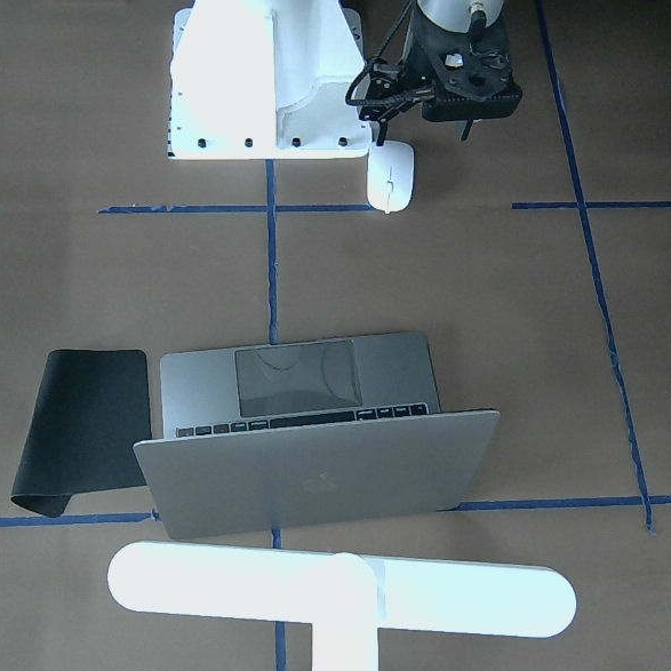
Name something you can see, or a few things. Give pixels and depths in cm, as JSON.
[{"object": "grey laptop", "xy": [258, 439], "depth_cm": 64.8}, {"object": "white computer mouse", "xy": [391, 164], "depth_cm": 100.7}]
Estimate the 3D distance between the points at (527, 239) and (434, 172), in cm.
15.0
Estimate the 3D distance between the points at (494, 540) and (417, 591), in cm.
38.8
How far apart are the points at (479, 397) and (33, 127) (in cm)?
67.4
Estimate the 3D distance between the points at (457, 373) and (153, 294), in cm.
37.1
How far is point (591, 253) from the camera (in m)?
0.993
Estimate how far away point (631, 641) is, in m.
0.798
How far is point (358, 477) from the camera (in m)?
0.728
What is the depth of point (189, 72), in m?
1.045
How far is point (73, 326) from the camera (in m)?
0.919
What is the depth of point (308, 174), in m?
1.020
